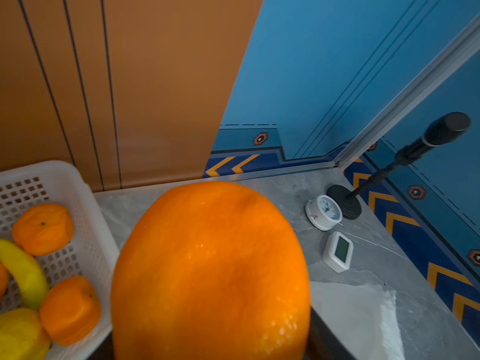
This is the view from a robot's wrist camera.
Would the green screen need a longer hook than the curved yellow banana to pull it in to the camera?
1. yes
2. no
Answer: 1
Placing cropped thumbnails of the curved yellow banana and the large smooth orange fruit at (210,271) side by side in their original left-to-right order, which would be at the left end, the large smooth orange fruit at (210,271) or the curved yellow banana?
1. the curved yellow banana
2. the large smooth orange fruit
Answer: 1
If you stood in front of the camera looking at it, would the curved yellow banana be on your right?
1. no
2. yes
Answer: 2
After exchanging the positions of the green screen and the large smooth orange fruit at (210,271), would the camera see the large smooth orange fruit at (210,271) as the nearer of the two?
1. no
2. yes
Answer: 1
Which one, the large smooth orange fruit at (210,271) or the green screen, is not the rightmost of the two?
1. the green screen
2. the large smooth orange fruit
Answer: 2
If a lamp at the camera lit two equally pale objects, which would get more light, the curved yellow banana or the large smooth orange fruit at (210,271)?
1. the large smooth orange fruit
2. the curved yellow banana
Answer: 1
